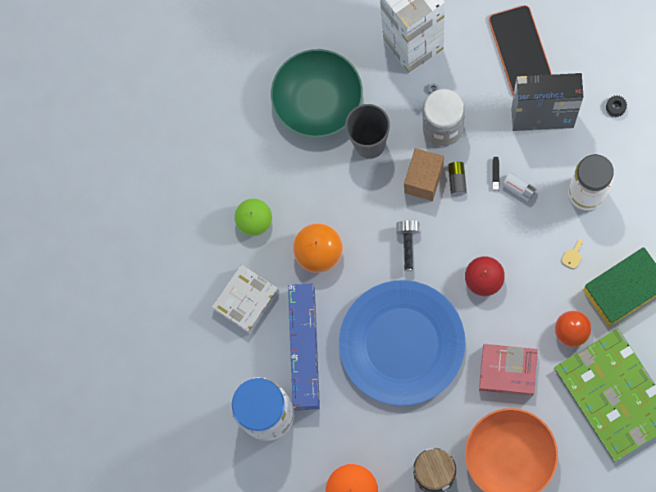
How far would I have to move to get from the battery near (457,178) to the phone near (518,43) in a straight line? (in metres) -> 0.25
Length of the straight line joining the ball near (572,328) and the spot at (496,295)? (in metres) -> 0.14
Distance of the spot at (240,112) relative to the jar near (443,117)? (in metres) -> 0.35
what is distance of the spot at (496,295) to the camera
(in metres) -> 2.46
